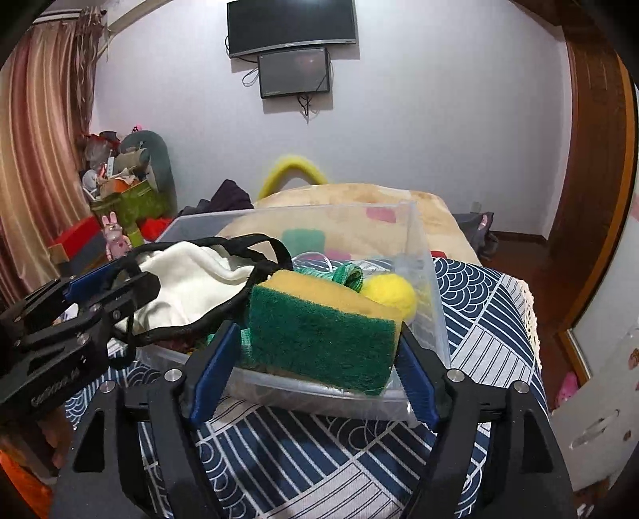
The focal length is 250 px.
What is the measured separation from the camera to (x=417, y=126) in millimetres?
1185

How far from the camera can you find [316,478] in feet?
0.369

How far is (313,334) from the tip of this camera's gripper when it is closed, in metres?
0.030

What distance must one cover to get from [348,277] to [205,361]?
95 millimetres

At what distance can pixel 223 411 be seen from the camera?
0.154 meters

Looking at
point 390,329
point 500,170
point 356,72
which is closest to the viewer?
point 390,329

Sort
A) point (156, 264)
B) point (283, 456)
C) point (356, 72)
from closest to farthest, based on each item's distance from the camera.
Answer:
point (283, 456)
point (156, 264)
point (356, 72)

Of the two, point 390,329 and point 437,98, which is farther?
point 437,98

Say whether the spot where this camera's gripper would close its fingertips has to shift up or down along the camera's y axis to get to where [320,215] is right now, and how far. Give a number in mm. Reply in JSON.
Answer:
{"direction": "up", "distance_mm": 81}

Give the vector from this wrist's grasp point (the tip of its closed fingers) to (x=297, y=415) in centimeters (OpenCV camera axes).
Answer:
(-1.2, 6.6, 1.9)

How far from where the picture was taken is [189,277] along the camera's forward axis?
0.161 meters

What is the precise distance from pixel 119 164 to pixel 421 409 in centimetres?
195.8

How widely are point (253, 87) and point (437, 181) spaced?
4.178 ft

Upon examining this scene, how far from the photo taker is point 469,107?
3.416 ft

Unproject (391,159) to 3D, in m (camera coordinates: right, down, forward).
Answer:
(0.470, -0.635, 1.337)

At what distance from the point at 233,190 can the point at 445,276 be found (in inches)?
30.73

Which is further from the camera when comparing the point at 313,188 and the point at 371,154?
the point at 371,154

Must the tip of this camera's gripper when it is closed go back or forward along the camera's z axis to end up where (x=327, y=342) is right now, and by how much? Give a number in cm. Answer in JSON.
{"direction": "back", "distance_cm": 3.1}

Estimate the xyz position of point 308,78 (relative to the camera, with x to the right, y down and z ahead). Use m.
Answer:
(-0.023, -1.001, 1.042)

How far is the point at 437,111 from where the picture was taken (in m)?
1.107

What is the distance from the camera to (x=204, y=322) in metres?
0.129

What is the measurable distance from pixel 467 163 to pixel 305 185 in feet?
3.507

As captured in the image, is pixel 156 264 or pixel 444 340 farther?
pixel 156 264

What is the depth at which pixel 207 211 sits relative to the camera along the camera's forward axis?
82.4 centimetres

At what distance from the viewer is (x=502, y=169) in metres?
1.221

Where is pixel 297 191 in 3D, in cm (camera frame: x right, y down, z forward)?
(-4.9, -23.9, 77.5)
